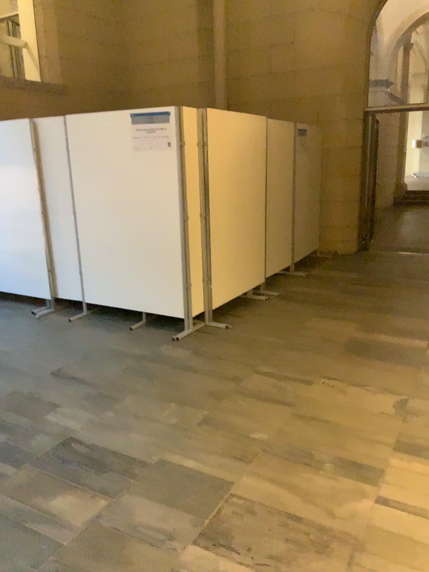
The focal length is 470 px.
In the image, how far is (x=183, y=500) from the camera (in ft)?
7.06

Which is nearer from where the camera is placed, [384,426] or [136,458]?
[136,458]

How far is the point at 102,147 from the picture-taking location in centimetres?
426

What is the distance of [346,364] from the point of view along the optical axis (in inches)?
139

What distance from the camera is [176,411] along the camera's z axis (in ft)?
9.63

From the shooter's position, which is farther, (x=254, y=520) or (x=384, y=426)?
(x=384, y=426)

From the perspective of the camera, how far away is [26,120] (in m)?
4.71

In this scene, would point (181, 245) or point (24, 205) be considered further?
point (24, 205)

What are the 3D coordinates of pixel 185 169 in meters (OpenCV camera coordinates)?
(-0.24, -0.92, 3.99)

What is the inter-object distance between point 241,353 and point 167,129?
1.93m

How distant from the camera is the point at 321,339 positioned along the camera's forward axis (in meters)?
4.02

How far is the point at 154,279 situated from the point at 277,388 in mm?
1679

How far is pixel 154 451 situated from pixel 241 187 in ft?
9.72

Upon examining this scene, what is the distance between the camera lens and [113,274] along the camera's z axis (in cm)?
457

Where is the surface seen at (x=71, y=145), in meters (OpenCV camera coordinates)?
(-1.33, -1.26, 4.45)

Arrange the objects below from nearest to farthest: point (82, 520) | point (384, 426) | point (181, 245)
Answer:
1. point (82, 520)
2. point (384, 426)
3. point (181, 245)

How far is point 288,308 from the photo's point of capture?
481cm

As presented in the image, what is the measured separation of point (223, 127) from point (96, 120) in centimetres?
115

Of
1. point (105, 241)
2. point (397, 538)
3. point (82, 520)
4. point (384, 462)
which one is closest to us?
point (397, 538)

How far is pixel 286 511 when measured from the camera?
6.78ft

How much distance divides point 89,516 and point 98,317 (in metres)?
2.76

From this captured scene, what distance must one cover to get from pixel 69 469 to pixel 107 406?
63cm

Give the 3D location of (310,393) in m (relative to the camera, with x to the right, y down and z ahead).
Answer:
(0.64, 0.74, 3.11)
